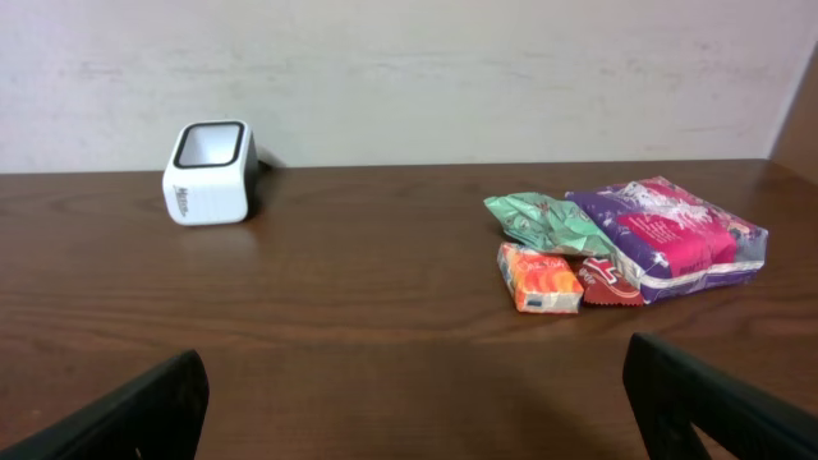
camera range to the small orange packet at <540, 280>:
34.0 cm
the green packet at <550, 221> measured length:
11.2 cm
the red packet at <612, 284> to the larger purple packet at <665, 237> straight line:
5.8 cm
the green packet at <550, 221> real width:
5.0 cm
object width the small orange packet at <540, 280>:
6.6 cm
